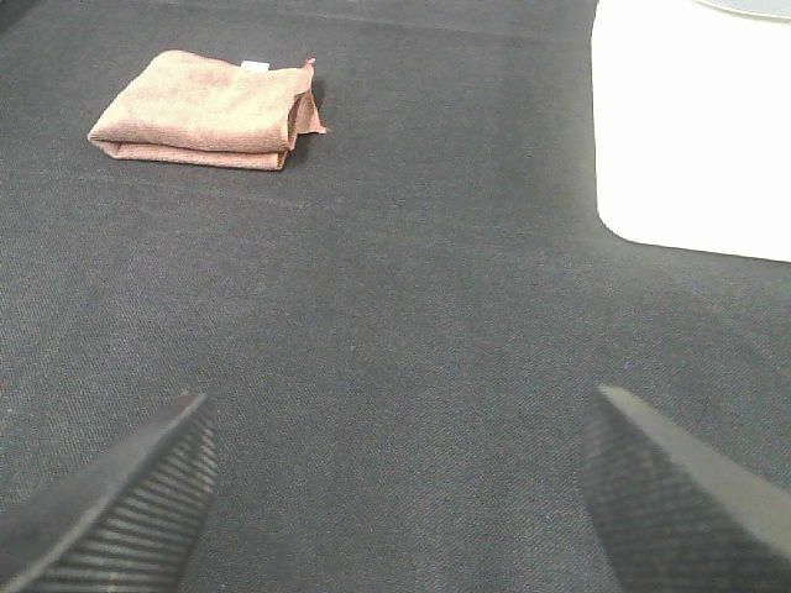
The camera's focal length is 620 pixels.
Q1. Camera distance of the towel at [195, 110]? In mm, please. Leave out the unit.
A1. 539

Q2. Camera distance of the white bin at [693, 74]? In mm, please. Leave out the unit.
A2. 348

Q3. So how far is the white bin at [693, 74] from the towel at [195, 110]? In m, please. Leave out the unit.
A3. 0.391

